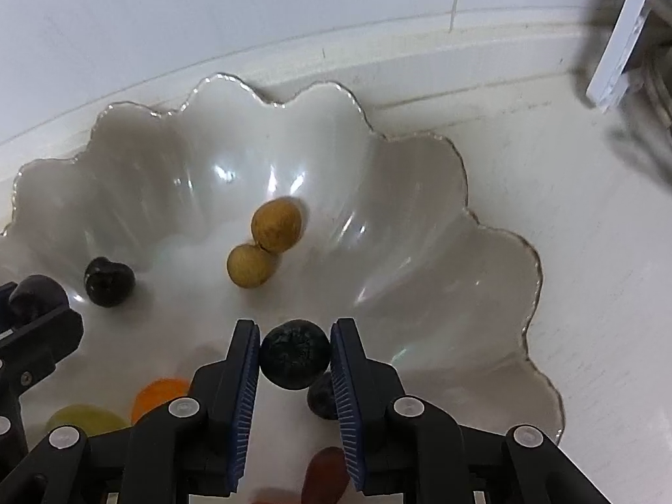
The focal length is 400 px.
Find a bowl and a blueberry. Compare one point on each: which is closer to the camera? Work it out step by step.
Bowl: at (159, 193), depth ~ 22.1 cm
Blueberry: at (296, 349), depth ~ 11.4 cm
Compare the depths: 11.4 < 22.1
Closer to the camera: blueberry
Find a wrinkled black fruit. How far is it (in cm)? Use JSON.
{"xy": [36, 296], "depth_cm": 13.2}
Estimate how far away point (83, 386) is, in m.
0.19
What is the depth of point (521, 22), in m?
0.24
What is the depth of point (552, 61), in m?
0.27
